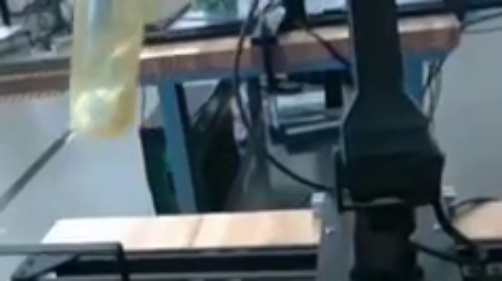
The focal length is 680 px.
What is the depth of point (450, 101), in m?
3.227
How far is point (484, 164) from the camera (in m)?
2.593
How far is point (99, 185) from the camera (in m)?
2.916
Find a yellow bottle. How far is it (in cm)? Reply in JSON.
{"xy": [110, 1], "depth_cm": 18.1}
